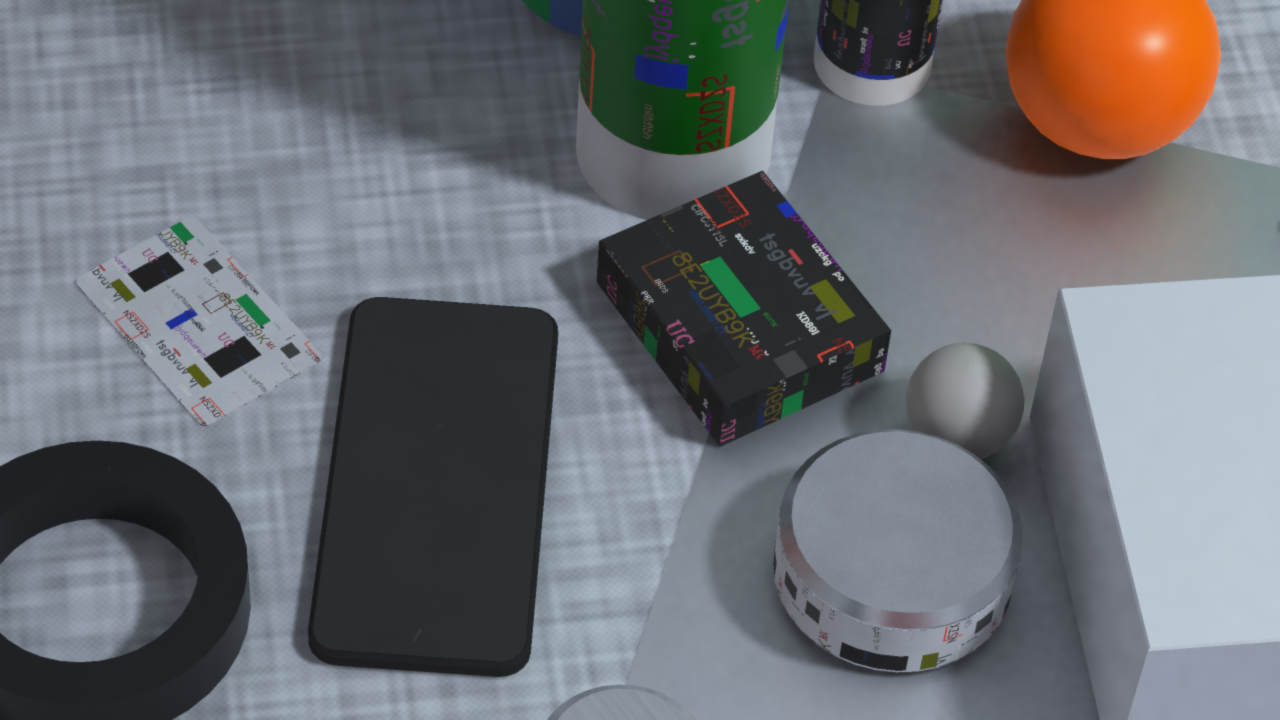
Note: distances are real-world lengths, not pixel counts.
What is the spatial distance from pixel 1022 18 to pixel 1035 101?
0.032m

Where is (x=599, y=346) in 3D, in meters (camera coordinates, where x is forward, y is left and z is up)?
(1.284, 0.015, 0.005)

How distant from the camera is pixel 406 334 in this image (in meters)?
1.273

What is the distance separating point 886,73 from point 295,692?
353mm

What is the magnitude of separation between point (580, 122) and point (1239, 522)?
315 mm

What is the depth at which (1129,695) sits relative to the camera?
114.8 centimetres

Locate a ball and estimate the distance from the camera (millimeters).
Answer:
(966, 398), 1227 millimeters

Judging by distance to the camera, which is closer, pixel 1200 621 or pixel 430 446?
pixel 1200 621

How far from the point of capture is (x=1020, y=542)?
1.198 m

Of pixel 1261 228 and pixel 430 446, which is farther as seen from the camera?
pixel 1261 228

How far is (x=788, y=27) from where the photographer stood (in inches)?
54.69

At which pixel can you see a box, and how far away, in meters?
(742, 307), 1.265 meters

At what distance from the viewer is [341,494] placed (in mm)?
1227

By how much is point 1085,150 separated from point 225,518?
0.366m

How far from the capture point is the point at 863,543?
3.908 ft

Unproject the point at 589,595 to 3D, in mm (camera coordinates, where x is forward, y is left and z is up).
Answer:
(1215, 18, -83)

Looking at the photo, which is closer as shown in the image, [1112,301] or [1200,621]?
[1200,621]

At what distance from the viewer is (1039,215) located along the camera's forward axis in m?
1.333

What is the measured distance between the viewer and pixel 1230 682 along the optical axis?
44.95 inches
